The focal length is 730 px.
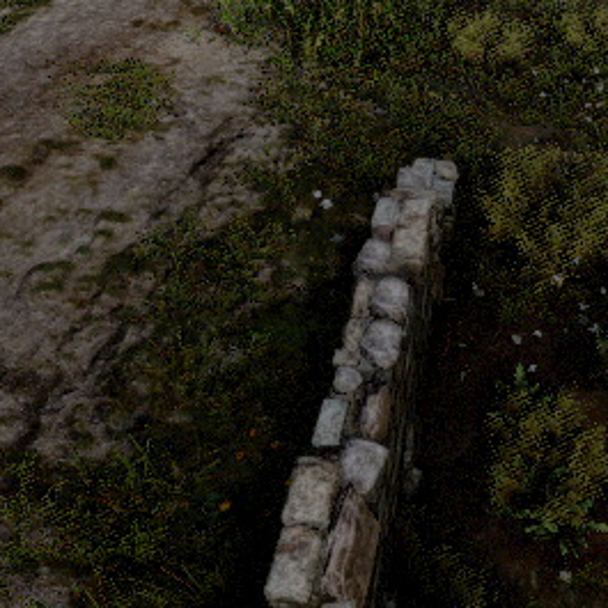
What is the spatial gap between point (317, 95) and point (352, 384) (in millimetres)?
3560

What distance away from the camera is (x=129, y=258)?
4.51 metres

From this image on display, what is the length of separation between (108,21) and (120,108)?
1688 mm

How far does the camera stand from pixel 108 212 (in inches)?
192

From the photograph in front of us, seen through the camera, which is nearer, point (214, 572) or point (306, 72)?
point (214, 572)

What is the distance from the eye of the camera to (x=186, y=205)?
188 inches

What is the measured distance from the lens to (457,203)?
4.72 meters

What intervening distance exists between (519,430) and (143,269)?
7.53 feet

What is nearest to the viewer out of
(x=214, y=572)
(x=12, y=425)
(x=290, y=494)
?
(x=290, y=494)

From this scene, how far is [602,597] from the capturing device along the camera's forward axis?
292cm

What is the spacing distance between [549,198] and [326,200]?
1439mm

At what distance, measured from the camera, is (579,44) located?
5854 mm

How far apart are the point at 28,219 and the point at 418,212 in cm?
279

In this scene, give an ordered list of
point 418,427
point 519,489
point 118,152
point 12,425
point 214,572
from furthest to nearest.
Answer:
point 118,152 > point 12,425 > point 418,427 > point 519,489 > point 214,572

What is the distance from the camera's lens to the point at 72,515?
339 cm

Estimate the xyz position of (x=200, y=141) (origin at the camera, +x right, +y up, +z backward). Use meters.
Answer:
(-0.69, 1.18, -5.33)

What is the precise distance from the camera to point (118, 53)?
6.50 m

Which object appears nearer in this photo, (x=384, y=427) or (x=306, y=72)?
(x=384, y=427)

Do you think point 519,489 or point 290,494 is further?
point 519,489

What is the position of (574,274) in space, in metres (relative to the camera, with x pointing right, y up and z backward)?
(1.61, 0.18, -4.13)

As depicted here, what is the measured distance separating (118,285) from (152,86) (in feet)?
7.69

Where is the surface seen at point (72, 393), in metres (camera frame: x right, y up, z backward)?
(-1.06, -0.40, -3.86)

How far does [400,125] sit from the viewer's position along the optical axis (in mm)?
5120
